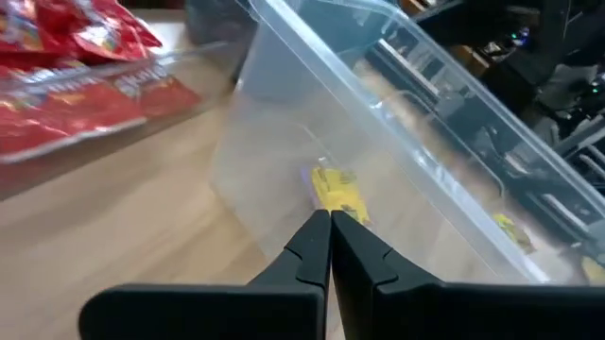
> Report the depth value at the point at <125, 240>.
18.5 cm.
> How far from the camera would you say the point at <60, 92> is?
18.5 cm.
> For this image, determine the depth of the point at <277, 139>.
17.4 cm.
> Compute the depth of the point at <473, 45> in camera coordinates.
30.7 cm.
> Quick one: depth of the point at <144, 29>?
28.7 cm.
